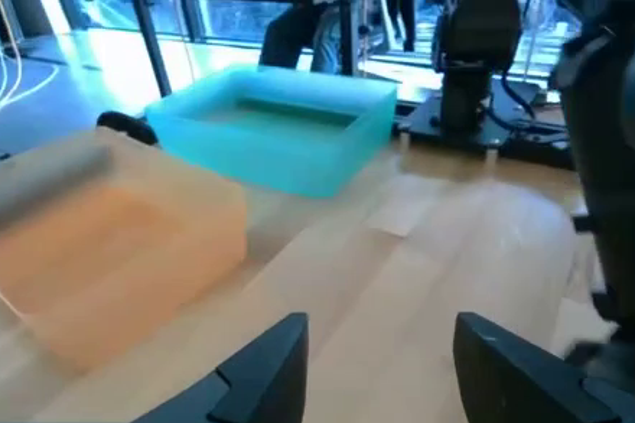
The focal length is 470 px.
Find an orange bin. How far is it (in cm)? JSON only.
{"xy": [97, 228], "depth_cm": 47.7}
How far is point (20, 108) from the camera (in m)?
3.236
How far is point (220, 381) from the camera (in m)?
0.072
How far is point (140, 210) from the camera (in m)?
0.500
